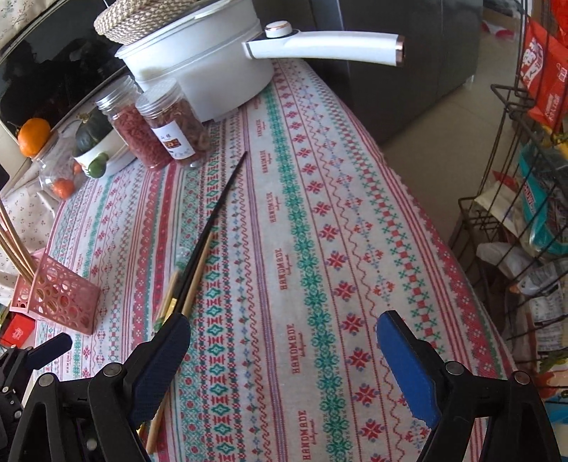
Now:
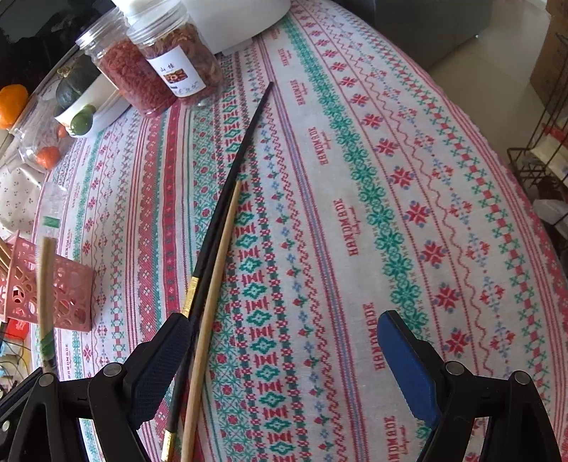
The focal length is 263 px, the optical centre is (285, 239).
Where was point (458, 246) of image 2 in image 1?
[367, 285]
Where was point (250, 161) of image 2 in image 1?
[222, 217]
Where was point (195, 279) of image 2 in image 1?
[175, 300]
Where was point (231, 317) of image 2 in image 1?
[196, 328]
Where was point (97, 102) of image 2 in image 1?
[110, 152]
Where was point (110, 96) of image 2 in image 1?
[121, 148]
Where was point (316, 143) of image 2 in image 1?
[270, 205]
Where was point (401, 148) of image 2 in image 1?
[333, 209]
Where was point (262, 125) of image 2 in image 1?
[234, 188]
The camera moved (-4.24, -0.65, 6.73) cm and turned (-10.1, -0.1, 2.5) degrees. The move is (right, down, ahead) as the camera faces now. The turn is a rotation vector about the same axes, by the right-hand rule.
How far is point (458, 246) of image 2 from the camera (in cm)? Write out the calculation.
Match in image 1: (367, 285)
Lens distortion: too large to triangulate
Depth by eye ~ 14.1 cm
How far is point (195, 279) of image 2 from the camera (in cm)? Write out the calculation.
Match in image 1: (175, 300)
Lens distortion: too large to triangulate
Depth by eye ~ 17.6 cm
